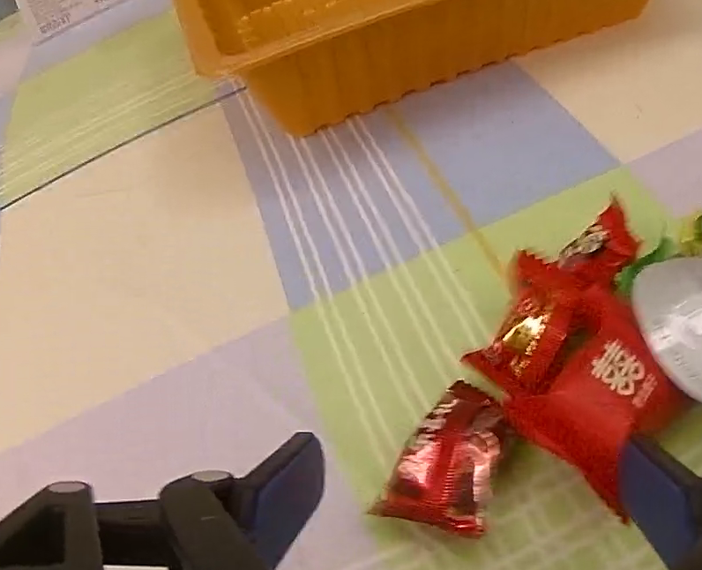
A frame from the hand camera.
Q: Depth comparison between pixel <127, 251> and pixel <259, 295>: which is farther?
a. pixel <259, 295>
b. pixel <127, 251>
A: b.
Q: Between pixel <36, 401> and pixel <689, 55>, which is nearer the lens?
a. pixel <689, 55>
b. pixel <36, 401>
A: b.
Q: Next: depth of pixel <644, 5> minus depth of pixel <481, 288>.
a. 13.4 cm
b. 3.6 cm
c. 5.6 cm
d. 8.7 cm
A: d.
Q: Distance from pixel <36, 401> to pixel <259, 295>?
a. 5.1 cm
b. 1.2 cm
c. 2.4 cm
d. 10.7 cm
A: d.
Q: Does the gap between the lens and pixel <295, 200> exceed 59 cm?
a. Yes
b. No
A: b.
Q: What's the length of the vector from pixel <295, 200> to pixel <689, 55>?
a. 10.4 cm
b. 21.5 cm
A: b.
